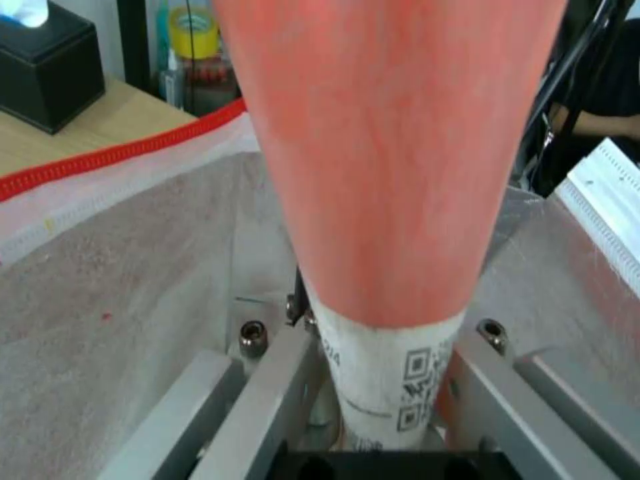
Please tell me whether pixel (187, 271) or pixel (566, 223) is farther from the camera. pixel (187, 271)
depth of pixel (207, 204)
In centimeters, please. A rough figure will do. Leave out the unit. 21
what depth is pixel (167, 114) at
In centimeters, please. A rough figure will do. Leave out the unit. 60
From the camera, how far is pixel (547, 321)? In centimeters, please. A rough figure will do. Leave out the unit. 21
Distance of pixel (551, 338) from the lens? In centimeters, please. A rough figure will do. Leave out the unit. 21
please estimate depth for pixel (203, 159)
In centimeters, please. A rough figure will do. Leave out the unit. 18
